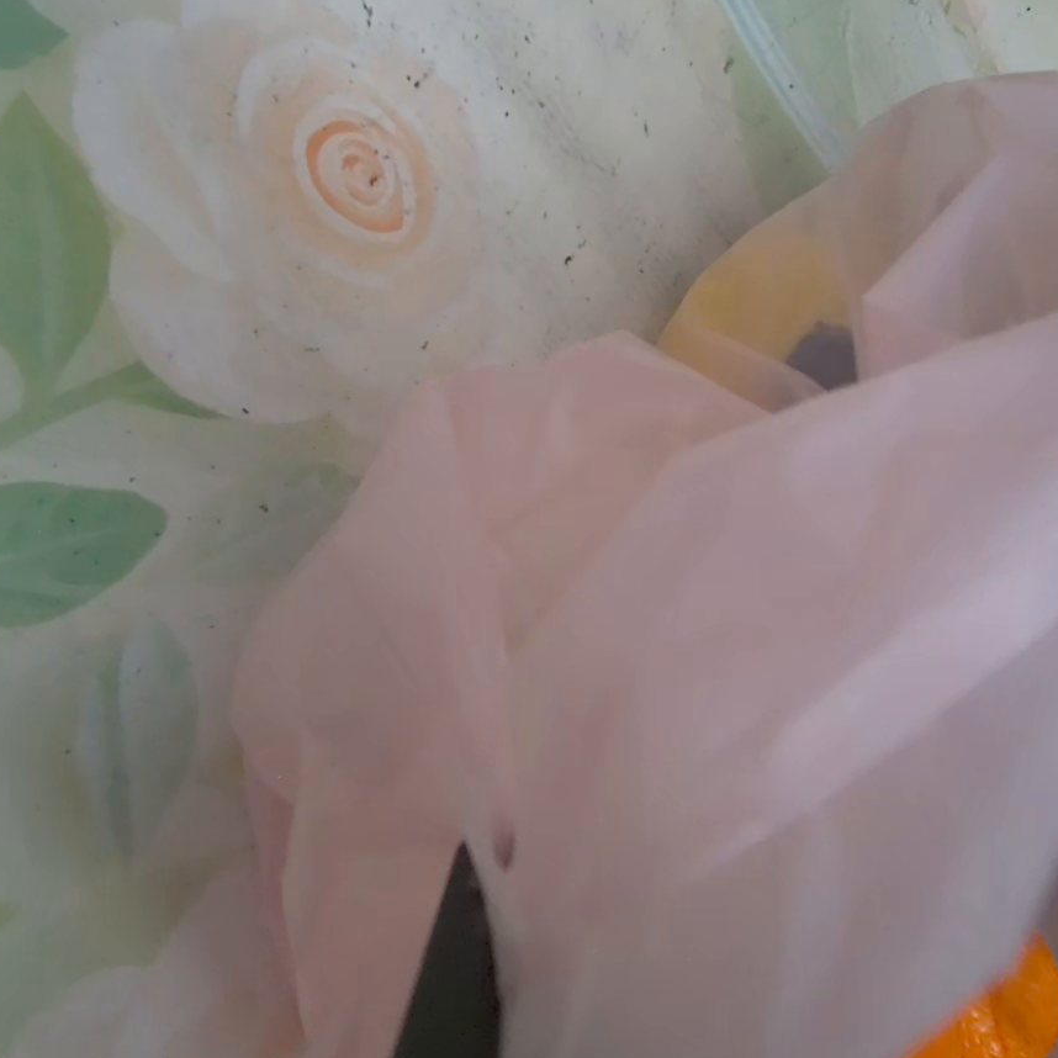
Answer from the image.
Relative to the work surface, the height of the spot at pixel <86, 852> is 0.000 metres.
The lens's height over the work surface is 0.163 metres.
